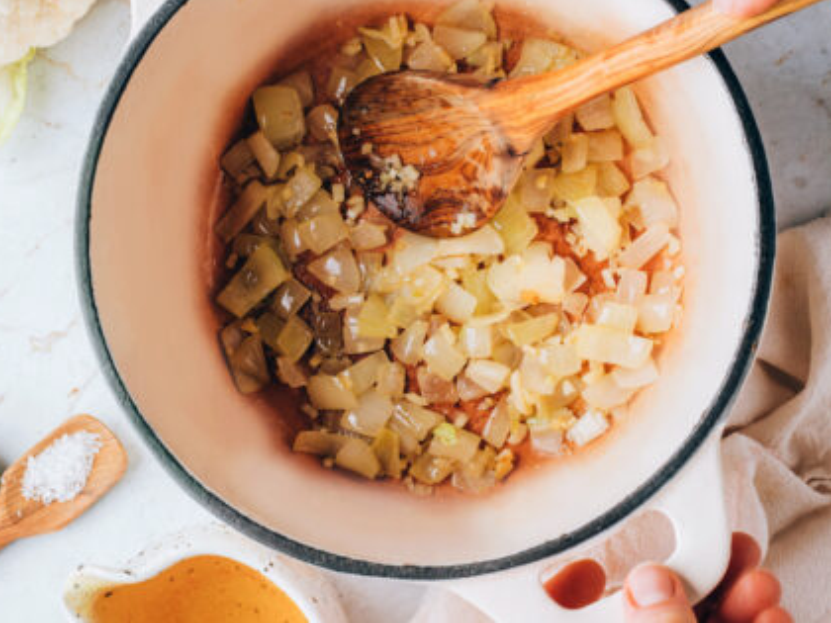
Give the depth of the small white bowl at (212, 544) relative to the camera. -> 479mm.
